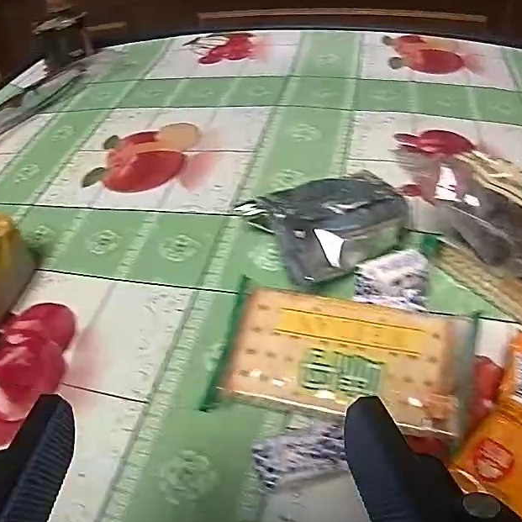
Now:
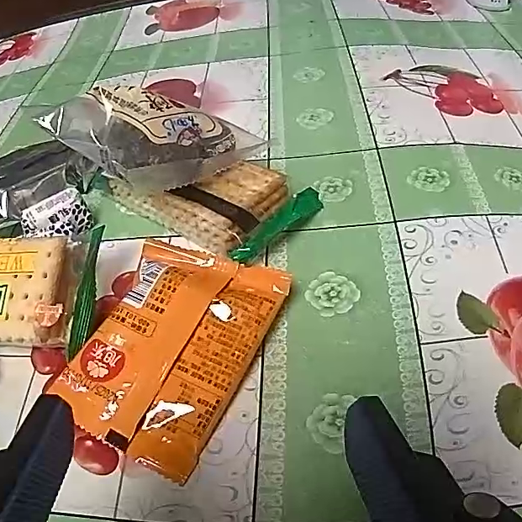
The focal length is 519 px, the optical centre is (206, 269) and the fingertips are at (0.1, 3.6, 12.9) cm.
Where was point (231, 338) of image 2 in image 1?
out of view
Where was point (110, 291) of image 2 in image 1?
[473, 378]
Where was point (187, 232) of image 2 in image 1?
out of view
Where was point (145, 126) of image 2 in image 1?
out of view
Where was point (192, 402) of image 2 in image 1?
out of view
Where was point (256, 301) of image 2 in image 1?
out of view
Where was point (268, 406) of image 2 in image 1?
out of view
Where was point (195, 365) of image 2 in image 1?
out of view
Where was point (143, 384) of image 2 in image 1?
out of view
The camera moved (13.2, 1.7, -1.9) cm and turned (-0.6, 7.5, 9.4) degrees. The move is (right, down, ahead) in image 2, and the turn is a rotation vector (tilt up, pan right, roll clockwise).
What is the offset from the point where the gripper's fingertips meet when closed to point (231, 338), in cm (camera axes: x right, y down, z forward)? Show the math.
Same point in image 1: out of view, so can't triangulate
Depth ≈ 18.9 cm
Right of the camera = (x − centre x) × depth ÷ focal length = (231 − 206) × 18.9 ÷ 519 = 0.9 cm
Down from the camera = (y − centre y) × depth ÷ focal length = (338 − 269) × 18.9 ÷ 519 = 2.5 cm
From the fingertips = (right, down, depth) − fingertips = (0.9, 2.5, 18.9) − (0.1, 3.6, 12.9) = (0.8, -1.1, 6.0) cm
Between the fingers? no
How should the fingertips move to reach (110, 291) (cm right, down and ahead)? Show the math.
Same point in image 1: (473, 378)
Lens distortion: too large to triangulate
Depth ≈ 23.0 cm
Right of the camera = (x − centre x) × depth ÷ focal length = (110 − 206) × 23.0 ÷ 519 = -4.3 cm
Down from the camera = (y − centre y) × depth ÷ focal length = (291 − 269) × 23.0 ÷ 519 = 1.0 cm
From the fingertips = (right, down, depth) − fingertips = (-4.3, 1.0, 23.0) − (0.1, 3.6, 12.9) = (-4.4, -2.6, 10.1) cm
Between the fingers? no
